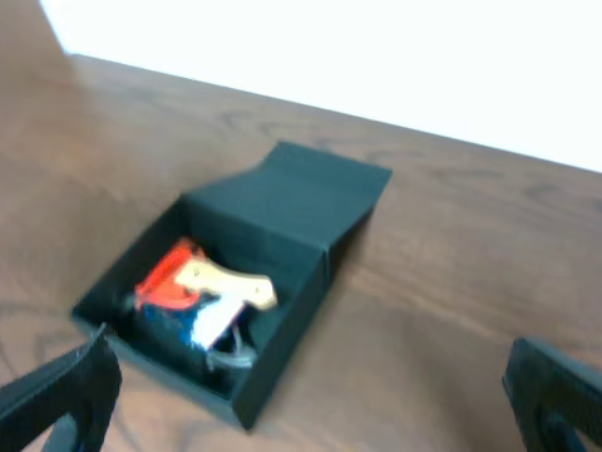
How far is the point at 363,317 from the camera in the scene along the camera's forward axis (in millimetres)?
463

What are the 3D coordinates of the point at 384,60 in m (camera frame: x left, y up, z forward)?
(-0.134, 0.265, 0.648)

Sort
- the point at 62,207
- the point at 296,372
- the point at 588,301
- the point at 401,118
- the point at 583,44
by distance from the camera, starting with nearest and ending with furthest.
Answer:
the point at 296,372
the point at 588,301
the point at 583,44
the point at 62,207
the point at 401,118

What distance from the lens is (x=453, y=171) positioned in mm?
618

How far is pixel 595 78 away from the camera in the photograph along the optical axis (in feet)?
1.737

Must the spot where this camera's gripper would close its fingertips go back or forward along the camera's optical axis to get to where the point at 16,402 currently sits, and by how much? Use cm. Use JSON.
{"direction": "back", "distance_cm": 3.0}

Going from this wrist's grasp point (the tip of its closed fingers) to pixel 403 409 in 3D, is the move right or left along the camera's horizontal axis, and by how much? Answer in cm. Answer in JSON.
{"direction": "right", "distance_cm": 9.8}

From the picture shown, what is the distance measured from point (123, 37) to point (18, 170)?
15.16 inches

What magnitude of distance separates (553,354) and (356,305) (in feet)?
1.312

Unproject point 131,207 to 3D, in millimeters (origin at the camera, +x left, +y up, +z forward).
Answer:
(251, 27, 606)

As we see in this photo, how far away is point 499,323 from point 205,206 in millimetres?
362

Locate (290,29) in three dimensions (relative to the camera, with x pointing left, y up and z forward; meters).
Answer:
(0.018, 0.335, 0.691)

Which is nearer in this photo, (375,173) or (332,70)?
(375,173)

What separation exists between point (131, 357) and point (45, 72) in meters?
0.823

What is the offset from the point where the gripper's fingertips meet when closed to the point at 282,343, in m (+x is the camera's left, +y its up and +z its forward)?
(0.019, -0.079, 0.301)

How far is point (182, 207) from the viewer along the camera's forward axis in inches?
19.88

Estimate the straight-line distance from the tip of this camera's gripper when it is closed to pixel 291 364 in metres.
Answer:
0.354

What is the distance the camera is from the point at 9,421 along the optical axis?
64mm

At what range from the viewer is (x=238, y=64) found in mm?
789

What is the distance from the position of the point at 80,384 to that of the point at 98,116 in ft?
2.680

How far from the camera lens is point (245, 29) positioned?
0.730m

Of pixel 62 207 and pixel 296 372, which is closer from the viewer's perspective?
pixel 296 372

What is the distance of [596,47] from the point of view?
50.7cm

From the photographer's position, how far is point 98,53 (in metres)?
0.957

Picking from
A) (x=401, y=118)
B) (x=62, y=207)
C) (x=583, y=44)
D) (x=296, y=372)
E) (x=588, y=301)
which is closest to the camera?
(x=296, y=372)

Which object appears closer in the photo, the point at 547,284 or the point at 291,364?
the point at 291,364

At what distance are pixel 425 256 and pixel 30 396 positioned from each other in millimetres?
489
